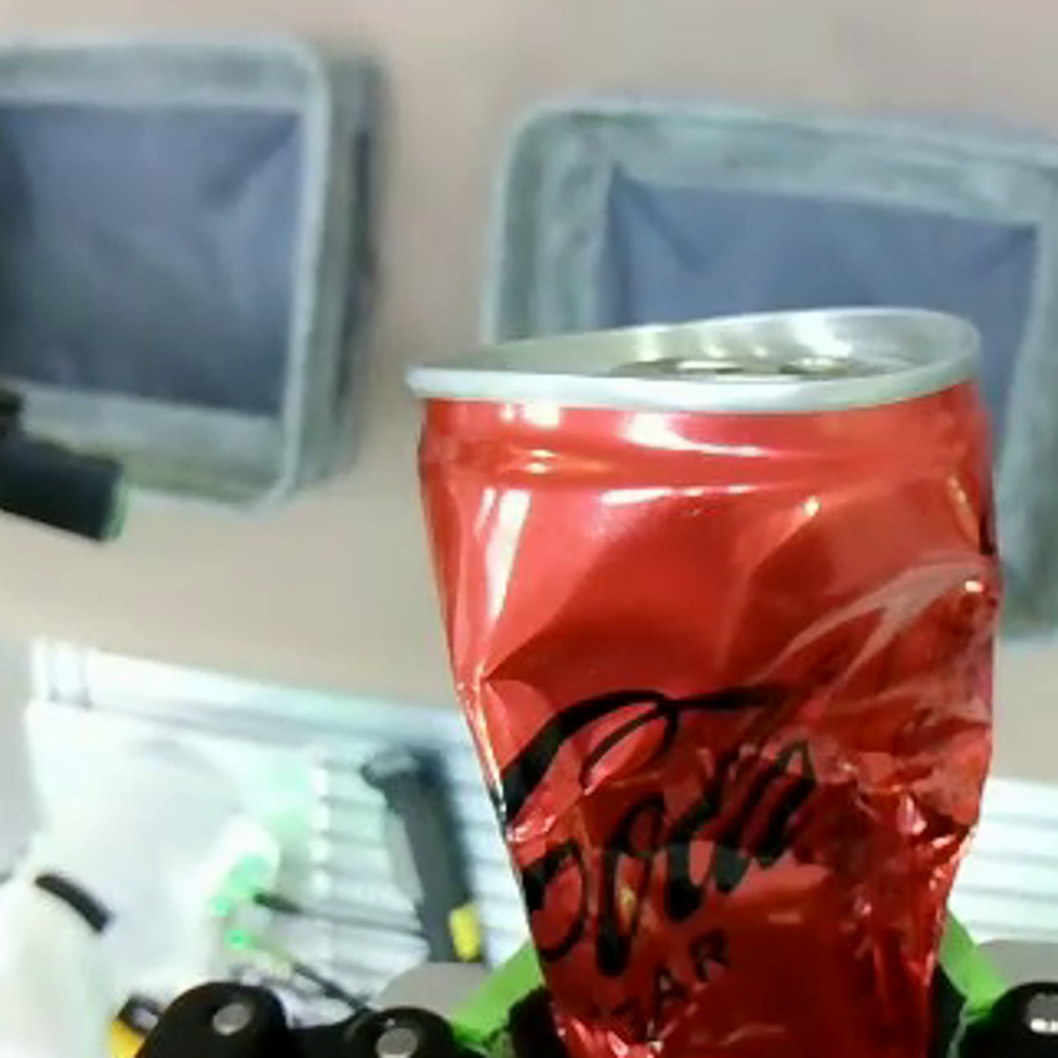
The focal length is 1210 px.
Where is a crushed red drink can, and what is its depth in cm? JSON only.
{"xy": [717, 566], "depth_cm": 9.8}
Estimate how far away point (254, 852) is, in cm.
84.0
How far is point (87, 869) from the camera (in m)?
0.701
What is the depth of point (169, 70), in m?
0.544
